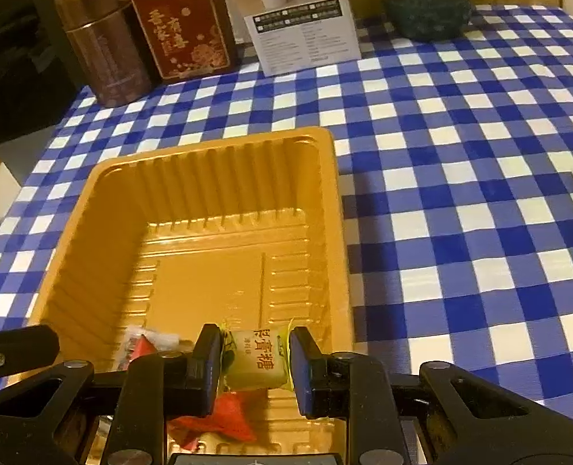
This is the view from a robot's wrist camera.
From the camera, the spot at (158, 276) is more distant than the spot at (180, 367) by 251 millimeters.
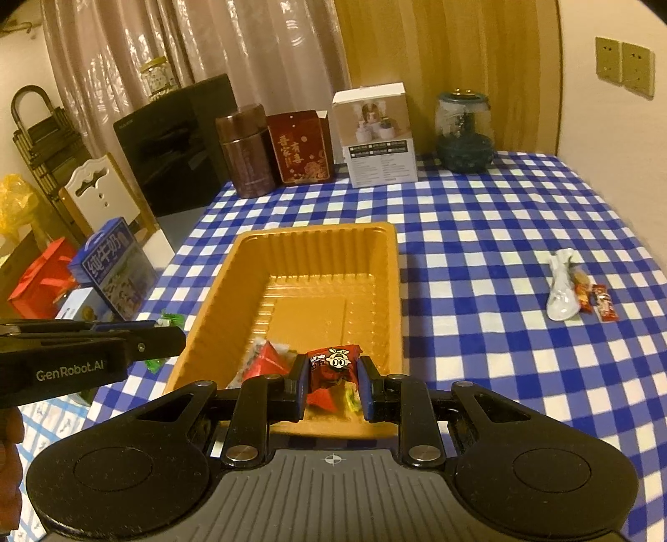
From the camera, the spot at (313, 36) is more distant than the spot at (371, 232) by 667 millimeters.
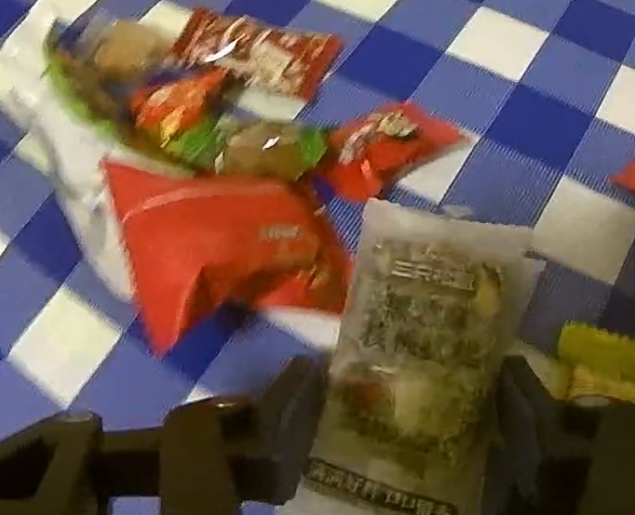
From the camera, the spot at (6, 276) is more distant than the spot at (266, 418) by 93 millimeters.
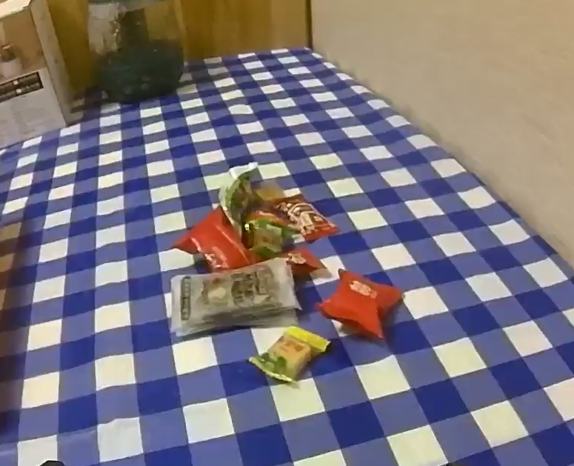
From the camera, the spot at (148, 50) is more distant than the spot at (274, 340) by 347 millimeters.
